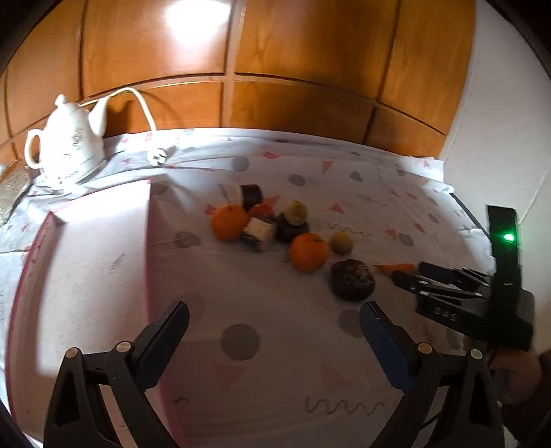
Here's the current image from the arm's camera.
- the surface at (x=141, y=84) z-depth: 305 mm
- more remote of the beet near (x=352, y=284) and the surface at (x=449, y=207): the surface at (x=449, y=207)
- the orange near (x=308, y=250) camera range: 202 mm
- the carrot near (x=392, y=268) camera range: 227 mm
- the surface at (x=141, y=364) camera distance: 56 mm
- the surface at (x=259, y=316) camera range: 172 mm
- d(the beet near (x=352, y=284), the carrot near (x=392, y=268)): 79 mm
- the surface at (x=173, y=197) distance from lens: 263 mm
